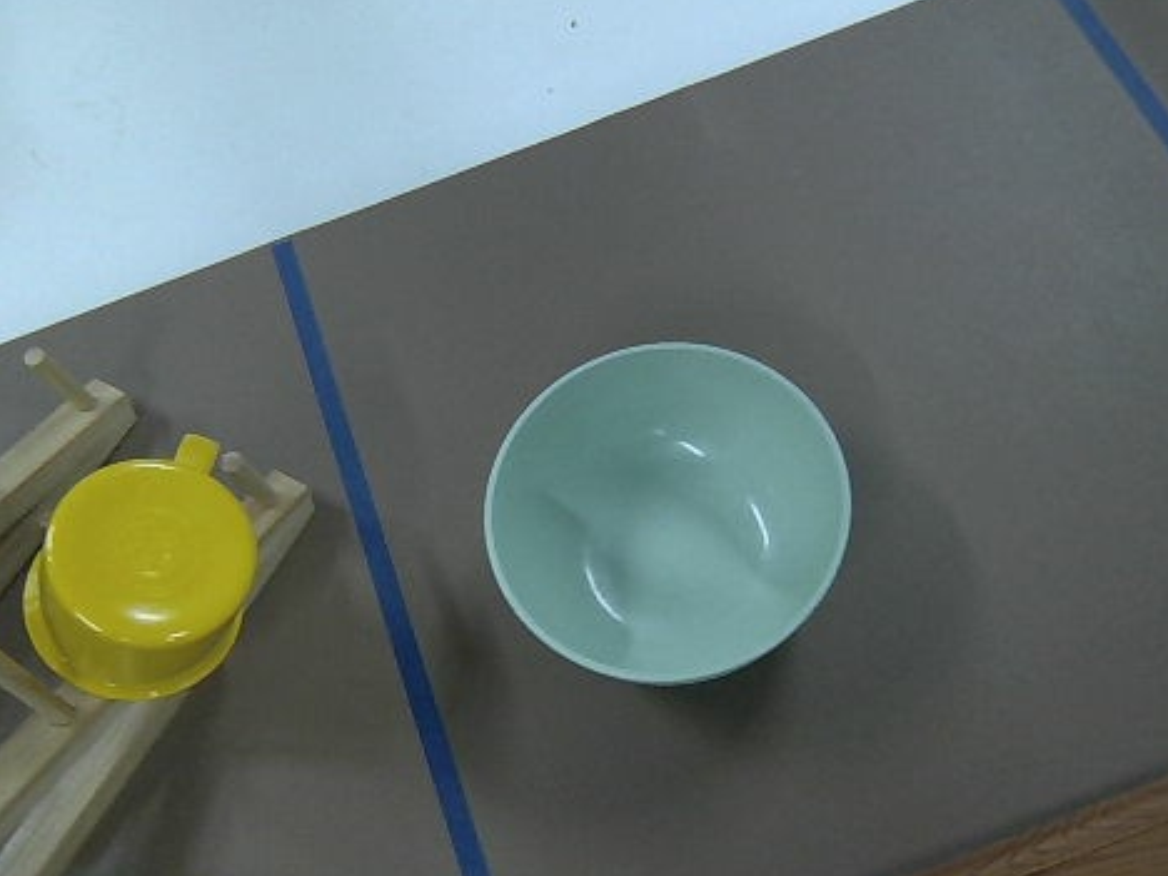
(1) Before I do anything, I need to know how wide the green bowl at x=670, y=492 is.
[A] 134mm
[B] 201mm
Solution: [A] 134mm
